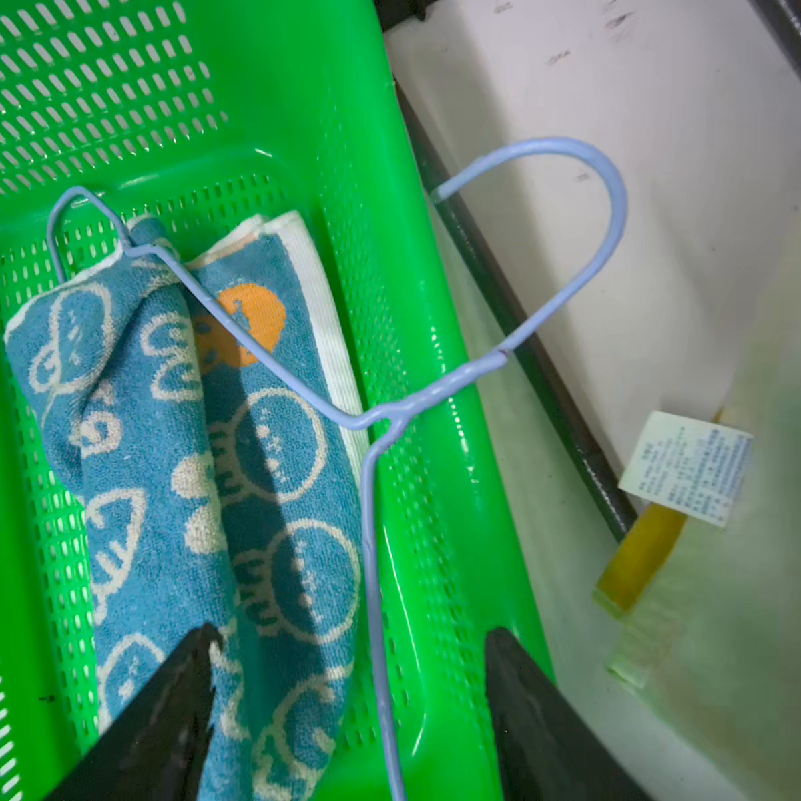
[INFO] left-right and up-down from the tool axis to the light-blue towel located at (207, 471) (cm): left 6.0, down 2.1
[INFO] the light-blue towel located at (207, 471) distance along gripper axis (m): 0.090
